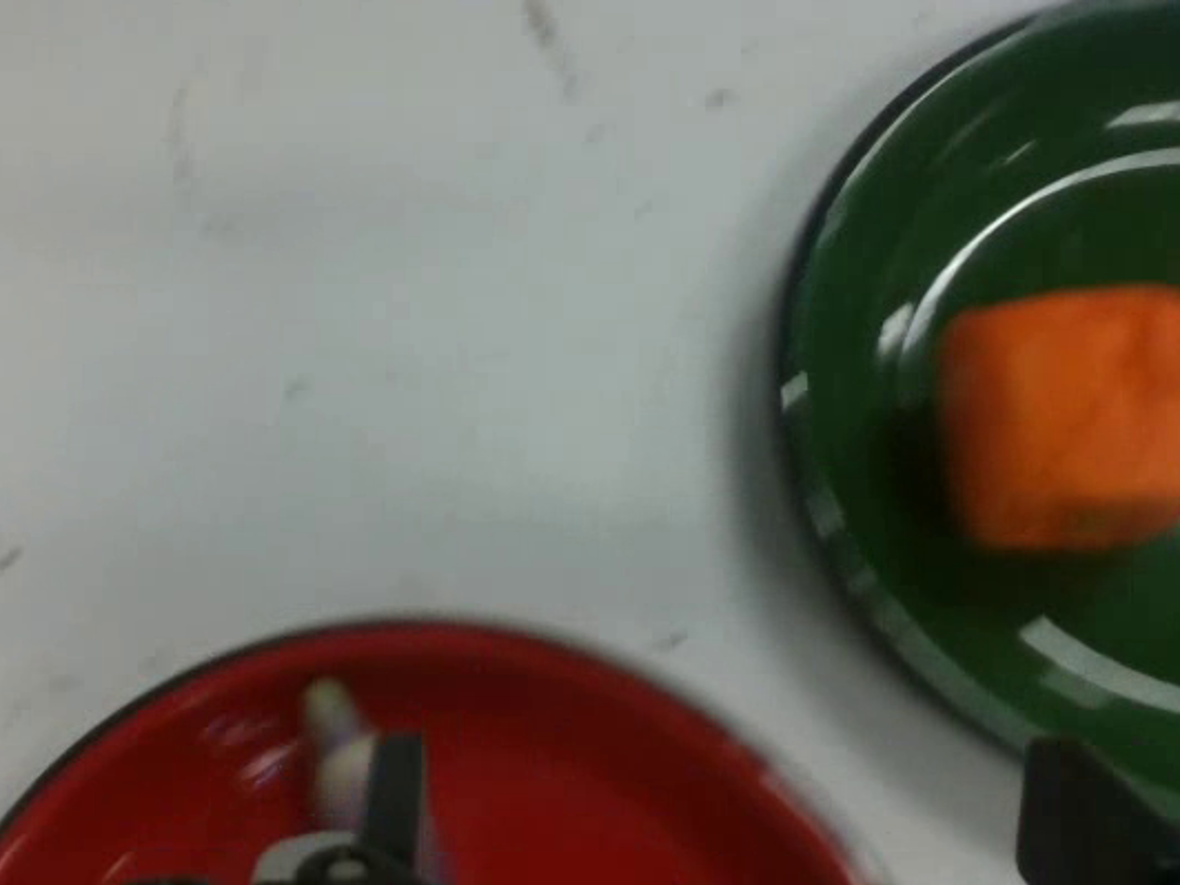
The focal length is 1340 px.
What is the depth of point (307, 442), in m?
0.37
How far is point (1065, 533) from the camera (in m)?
0.30
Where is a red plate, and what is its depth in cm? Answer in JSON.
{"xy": [597, 808], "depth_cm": 32.5}
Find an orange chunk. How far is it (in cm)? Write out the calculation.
Position in the image: (1072, 389)
Endpoints: (1070, 291), (1070, 548)
Apparent size = 548 − 291 = 257 px
Physical size ≈ 5.6 cm
Distance = focal length × physical size / apparent size = 1340 × 5.6 / 257 = 29.2 cm
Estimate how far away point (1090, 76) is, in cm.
34.9
